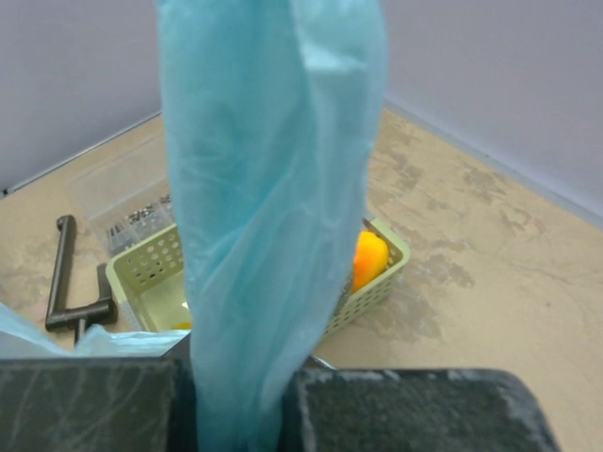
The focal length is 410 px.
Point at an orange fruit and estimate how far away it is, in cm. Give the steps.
Pixel: (370, 259)
Opposite edges: (366, 284), (375, 235)
Apparent size = √((375 − 366)² + (284 − 235)²) = 50 px
Real size ≈ 5.3 cm
Distance = focal length × real size ÷ apparent size = 410 × 5.3 ÷ 50 = 43.5 cm
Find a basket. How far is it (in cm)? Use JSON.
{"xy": [146, 268], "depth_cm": 52.4}
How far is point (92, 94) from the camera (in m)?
0.77
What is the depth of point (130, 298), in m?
0.47
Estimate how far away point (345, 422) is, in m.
0.03
